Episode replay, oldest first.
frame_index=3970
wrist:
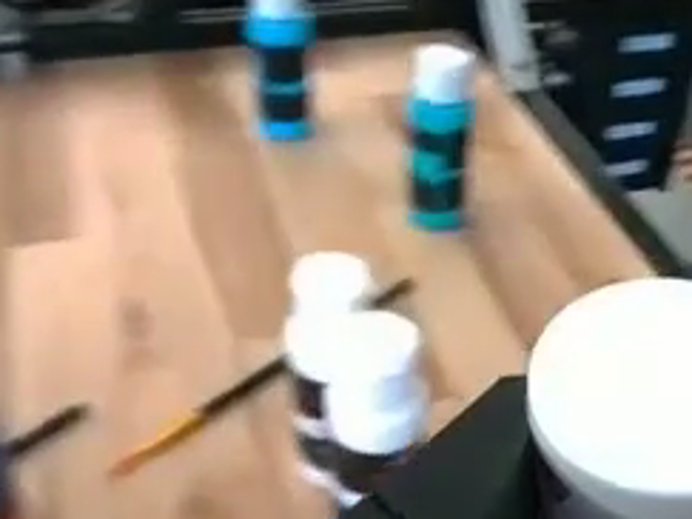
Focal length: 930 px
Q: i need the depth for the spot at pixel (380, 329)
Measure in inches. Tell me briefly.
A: Close to 12.4 inches.
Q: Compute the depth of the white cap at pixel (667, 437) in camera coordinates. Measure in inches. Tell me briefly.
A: The depth is 3.4 inches.
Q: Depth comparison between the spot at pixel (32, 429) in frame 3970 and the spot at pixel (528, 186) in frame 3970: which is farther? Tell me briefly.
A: Farther: the spot at pixel (528, 186) in frame 3970
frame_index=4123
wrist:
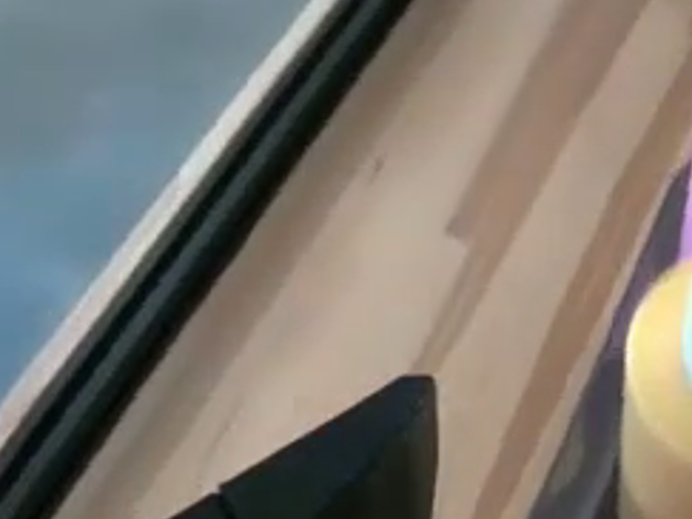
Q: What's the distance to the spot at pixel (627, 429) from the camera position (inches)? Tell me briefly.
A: Looks like 8.0 inches.
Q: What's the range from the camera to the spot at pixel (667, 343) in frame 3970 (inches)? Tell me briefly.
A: Around 3.8 inches.
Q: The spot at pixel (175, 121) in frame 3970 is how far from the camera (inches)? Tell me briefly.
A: About 24.4 inches.
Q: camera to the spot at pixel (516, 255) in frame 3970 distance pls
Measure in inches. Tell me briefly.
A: It's roughly 20.0 inches from the lens.
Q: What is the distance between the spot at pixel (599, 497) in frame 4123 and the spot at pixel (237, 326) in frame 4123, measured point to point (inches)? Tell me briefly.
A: Estimated: 6.0 inches.
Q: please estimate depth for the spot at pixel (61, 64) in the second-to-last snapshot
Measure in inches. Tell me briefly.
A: Approximately 26.8 inches.
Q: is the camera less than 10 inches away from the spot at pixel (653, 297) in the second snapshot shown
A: yes
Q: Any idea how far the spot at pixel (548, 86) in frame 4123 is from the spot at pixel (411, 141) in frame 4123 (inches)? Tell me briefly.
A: Around 2.5 inches, point to point.
